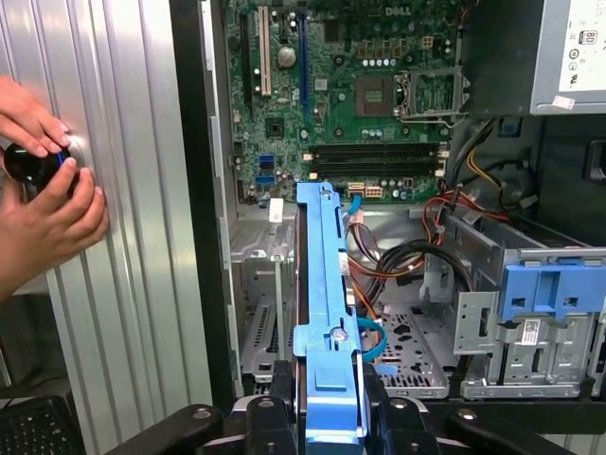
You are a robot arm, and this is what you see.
Straight-line distance, the surface at (435, 195) to the surface at (573, 296): 174 mm.
Measured from the camera, the surface at (222, 85) is 392 mm away.
The camera sees the surface at (134, 319) at a depth of 518 mm.
Looking through the camera, the surface at (573, 296) is about 303 mm away.
The surface at (458, 193) has a depth from the camera of 402 mm.
The distance from the surface at (222, 85) to the surface at (458, 193) is 276 mm.
The camera depth at the surface at (380, 421) is 110 mm.
Straight-line distance, the surface at (334, 391) to the surface at (134, 319): 471 mm.
